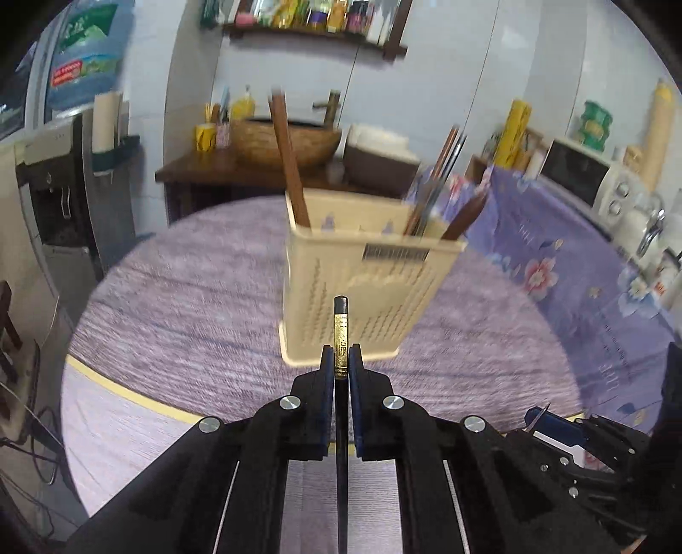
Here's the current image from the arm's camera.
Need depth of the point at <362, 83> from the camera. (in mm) About 871 millimeters.
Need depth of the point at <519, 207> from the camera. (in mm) About 806 millimeters.
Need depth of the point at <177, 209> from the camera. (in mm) About 794 millimeters.
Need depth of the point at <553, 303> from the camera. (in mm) About 595 millimeters.
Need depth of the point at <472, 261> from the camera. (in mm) About 519 millimeters.
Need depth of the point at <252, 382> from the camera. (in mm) About 229 millimeters.
